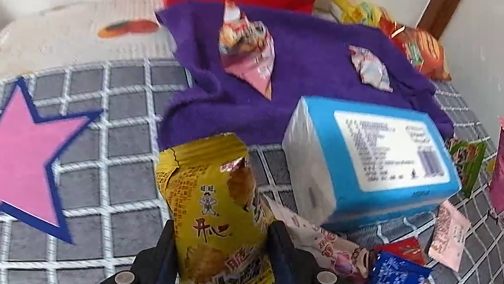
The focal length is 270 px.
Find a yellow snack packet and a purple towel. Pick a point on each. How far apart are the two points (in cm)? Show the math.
Yellow snack packet: pixel (216, 210), depth ≈ 9.0 cm
Purple towel: pixel (311, 67), depth ≈ 30.1 cm
Offset in the image plane ≈ 17.1 cm
Depth offset = 30.1 - 9.0 = 21.1 cm
Distance = √(offset in the image plane² + depth offset²) = √(17.1² + 21.1²) = 27.2 cm
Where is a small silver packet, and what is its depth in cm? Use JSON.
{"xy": [370, 67], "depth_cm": 29.8}
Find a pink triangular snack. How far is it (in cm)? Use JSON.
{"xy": [249, 54], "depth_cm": 23.6}
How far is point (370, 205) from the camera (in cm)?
14.8
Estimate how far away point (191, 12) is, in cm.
27.5
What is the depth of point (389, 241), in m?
0.19
